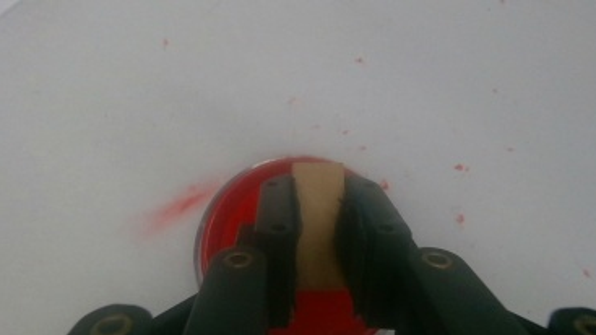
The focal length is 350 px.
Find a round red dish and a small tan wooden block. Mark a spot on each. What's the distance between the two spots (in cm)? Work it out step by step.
Round red dish: at (325, 332), depth ~ 12.2 cm
Small tan wooden block: at (319, 176), depth ~ 10.8 cm
Gap in the image plane ~ 5.3 cm
Depth gap = 12.2 - 10.8 = 1.4 cm
Straight-line distance = sqrt(gap in the image plane**2 + depth gap**2) = sqrt(5.3**2 + 1.4**2) = 5.5 cm
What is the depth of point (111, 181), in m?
0.151
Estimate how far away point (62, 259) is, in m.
0.137
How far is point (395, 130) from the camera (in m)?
0.173
